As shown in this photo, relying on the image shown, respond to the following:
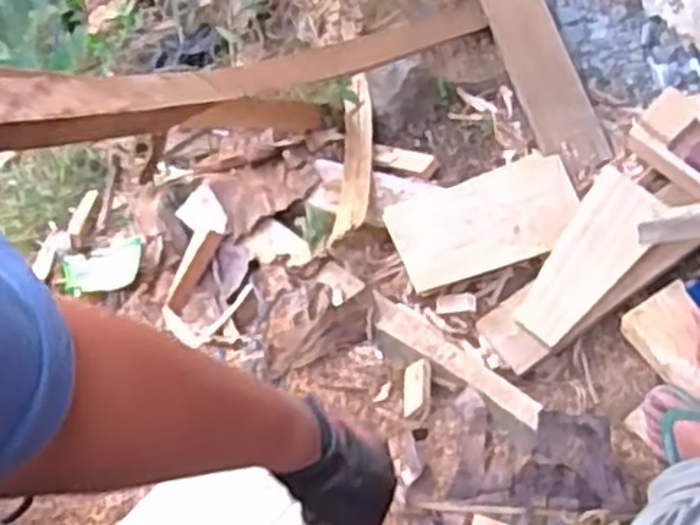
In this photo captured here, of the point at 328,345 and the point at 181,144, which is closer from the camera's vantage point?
the point at 328,345

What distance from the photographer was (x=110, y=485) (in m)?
0.45

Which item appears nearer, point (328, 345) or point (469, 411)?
point (469, 411)

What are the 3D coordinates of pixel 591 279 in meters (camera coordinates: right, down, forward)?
(0.400, 0.028, 1.442)

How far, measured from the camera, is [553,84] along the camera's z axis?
5.637ft

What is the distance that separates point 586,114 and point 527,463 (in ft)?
2.31

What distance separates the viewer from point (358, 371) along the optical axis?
1517mm

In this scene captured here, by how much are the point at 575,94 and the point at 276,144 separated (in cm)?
59.2

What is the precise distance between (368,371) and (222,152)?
2.014ft

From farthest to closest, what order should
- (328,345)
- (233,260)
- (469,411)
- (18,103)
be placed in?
1. (233,260)
2. (328,345)
3. (469,411)
4. (18,103)

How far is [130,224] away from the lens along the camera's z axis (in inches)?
73.21

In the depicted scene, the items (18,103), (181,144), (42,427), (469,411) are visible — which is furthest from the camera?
(181,144)

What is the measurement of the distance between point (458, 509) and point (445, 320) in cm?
34.5

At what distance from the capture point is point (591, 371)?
145.0cm

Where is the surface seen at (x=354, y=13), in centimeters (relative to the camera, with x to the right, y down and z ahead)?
(1.2, -55.4, 201.2)

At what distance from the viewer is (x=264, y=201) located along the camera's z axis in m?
1.75

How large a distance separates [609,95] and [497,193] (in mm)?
347

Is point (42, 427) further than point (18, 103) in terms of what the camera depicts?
No

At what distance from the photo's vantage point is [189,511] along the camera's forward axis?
1.35 m

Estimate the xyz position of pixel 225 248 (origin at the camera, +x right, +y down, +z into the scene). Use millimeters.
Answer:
(-240, -25, 1725)

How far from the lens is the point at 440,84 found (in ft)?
5.70

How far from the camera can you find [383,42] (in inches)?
55.87

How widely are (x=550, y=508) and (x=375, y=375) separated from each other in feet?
1.22
